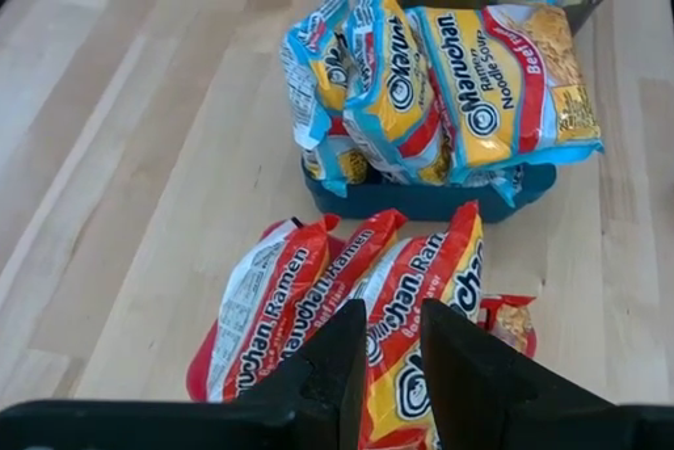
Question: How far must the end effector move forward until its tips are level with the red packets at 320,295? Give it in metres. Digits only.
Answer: 0.100

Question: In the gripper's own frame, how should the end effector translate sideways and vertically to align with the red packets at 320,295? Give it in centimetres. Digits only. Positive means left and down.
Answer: 2.6, 4.6

